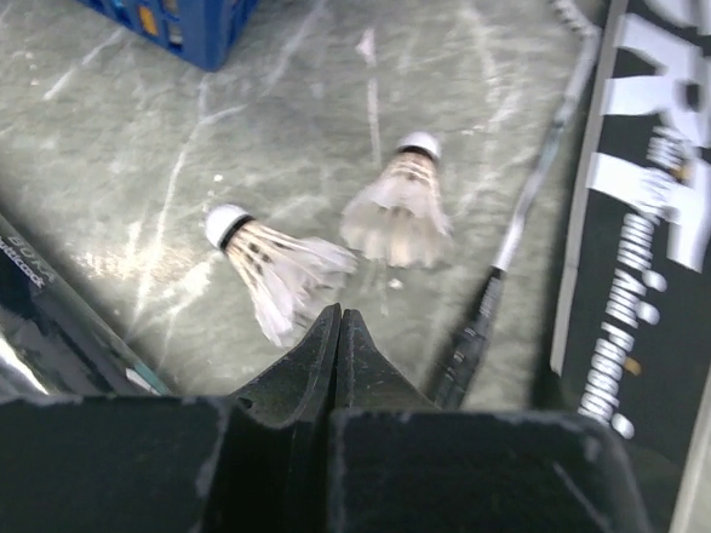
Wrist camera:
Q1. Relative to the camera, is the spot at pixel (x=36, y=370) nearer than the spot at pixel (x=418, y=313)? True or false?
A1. True.

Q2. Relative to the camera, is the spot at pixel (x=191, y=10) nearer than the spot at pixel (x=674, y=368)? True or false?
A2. True.

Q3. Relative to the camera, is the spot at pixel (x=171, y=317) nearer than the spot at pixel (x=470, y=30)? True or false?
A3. True.

